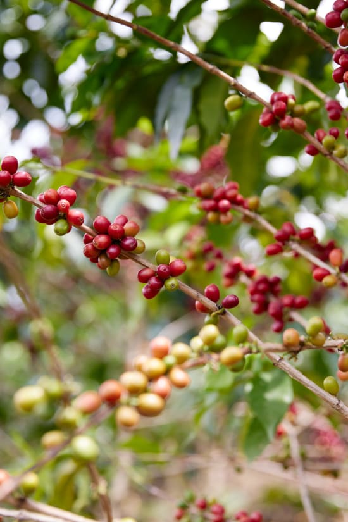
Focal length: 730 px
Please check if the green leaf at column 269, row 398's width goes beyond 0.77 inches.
Yes.
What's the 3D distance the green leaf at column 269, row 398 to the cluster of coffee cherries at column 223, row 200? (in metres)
0.16 metres.
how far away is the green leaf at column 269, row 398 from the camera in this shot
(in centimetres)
57 centimetres.
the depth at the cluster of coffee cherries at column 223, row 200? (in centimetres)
59 centimetres.
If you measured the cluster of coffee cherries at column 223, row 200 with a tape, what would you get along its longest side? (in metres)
0.05 metres.
